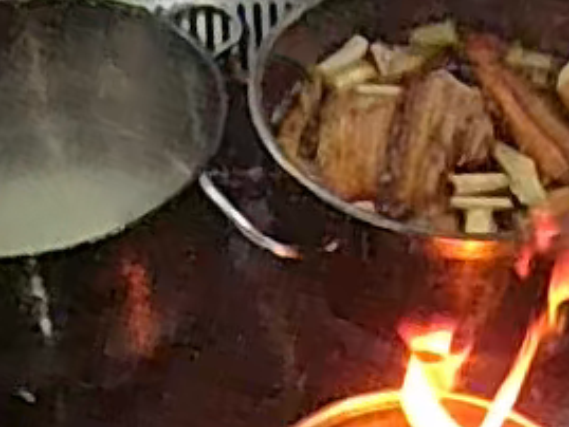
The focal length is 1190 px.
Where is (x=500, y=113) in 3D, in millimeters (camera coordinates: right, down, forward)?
(171, -80, 933)

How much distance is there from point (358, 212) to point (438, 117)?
11.7 cm

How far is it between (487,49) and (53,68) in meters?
0.35

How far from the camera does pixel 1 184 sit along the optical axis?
0.97 meters

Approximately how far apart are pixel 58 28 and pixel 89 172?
0.12 metres

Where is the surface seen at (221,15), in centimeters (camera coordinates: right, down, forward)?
(-5.3, -16.8, 103.2)

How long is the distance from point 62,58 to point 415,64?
281mm

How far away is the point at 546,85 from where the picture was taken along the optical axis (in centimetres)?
96.6

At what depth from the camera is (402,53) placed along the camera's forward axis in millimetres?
980

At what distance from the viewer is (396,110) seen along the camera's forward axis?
0.92m

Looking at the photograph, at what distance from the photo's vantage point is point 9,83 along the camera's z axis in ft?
3.13

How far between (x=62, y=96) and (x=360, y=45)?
0.24m

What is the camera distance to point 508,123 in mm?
925

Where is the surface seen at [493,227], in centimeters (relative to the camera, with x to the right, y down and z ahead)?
(15.1, 1.0, 84.9)

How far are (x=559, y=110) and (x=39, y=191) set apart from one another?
0.42m

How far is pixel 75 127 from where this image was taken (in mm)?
977

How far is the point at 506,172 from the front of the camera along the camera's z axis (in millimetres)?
877

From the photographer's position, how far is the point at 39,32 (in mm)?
949
